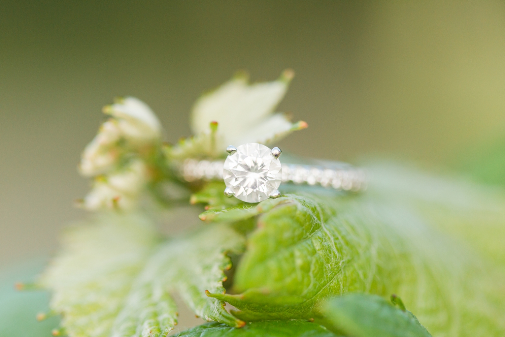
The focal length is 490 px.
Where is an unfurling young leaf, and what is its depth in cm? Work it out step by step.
Location: (237, 118)
Endpoints: (167, 152), (293, 75)
Apparent span = sqrt((293 - 167)^2 + (152 - 75)^2) = 148 px
Actual span ≈ 1.7 cm
Depth = focal length * actual span / apparent span = 490 * 1.7 / 148 = 5.6 cm
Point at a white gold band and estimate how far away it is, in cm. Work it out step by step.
Location: (289, 174)
Endpoints: (181, 169), (366, 180)
Apparent span = sqrt((366 - 181)^2 + (180 - 169)^2) = 185 px
Actual span ≈ 2.3 cm
Depth = focal length * actual span / apparent span = 490 * 2.3 / 185 = 6.1 cm
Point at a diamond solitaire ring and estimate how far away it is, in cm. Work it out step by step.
Location: (269, 173)
Endpoints: (180, 169), (365, 178)
Apparent span = sqrt((365 - 180)^2 + (178 - 169)^2) = 185 px
Actual span ≈ 1.8 cm
Depth = focal length * actual span / apparent span = 490 * 1.8 / 185 = 4.8 cm
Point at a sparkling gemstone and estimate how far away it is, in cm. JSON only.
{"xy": [252, 173], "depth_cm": 4.7}
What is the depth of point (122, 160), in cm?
5.7
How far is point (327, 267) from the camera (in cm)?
4.0
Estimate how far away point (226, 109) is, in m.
0.06
